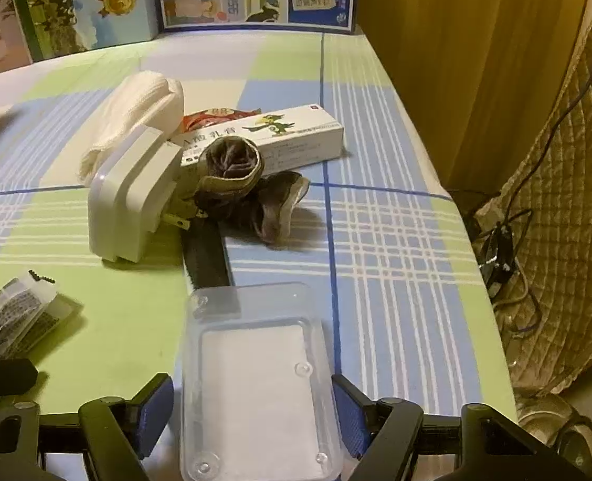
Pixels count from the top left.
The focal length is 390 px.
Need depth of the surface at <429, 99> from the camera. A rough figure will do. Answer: 692 millimeters
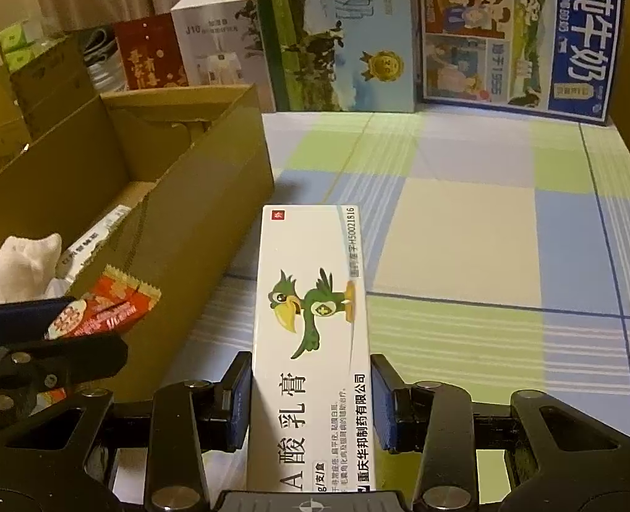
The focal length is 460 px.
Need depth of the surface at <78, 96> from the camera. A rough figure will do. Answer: 1302 millimeters
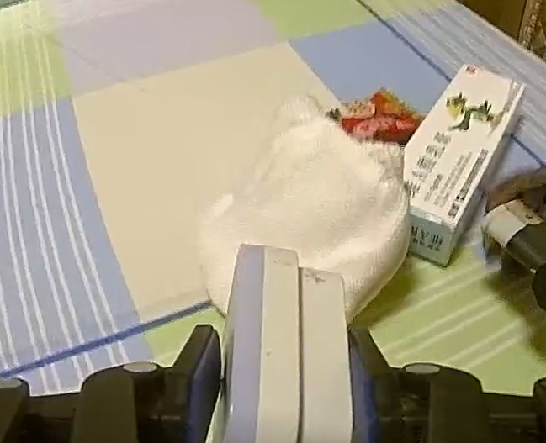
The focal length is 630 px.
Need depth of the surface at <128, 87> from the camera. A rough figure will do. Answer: 367 millimeters
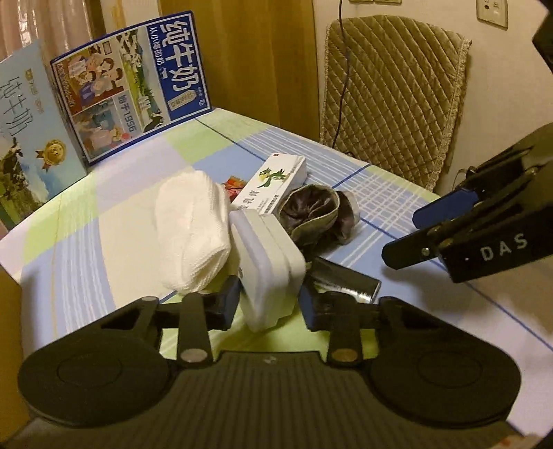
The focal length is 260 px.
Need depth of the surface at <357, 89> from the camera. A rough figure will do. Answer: 646 millimeters
